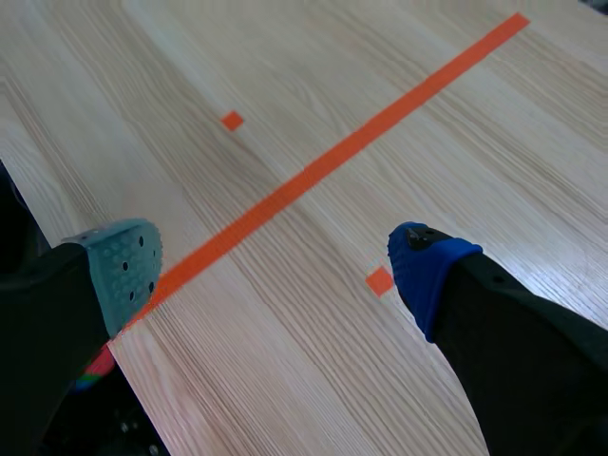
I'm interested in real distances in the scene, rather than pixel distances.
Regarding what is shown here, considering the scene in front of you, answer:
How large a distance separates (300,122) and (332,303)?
18.5cm

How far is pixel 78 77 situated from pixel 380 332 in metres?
0.422

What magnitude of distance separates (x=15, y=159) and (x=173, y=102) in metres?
0.170

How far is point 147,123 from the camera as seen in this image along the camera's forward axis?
38.6 centimetres

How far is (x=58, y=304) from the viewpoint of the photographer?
84 millimetres

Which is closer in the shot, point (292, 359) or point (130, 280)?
point (130, 280)

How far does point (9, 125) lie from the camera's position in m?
0.392

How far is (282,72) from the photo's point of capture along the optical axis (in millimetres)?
403

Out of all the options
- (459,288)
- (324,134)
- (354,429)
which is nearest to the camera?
(459,288)

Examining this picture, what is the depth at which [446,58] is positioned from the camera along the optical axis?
40.2 cm

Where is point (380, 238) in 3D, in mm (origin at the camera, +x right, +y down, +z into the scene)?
(62, 11, 330)

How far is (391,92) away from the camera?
388 millimetres

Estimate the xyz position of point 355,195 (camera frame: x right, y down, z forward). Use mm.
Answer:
(43, -29, 346)

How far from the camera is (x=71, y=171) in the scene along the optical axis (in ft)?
1.208

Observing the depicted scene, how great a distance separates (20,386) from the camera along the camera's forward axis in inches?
2.92

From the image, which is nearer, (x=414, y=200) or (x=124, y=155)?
(x=414, y=200)

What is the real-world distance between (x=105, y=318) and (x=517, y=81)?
0.434 metres

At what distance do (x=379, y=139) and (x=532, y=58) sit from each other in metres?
0.199

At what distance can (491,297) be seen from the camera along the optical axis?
0.082 metres

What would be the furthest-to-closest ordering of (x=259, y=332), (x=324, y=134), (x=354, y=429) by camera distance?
(x=324, y=134) → (x=259, y=332) → (x=354, y=429)

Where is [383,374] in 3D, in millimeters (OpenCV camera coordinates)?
(57, 116, 289)

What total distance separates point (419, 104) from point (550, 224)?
0.556 ft

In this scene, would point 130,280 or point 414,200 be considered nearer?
point 130,280
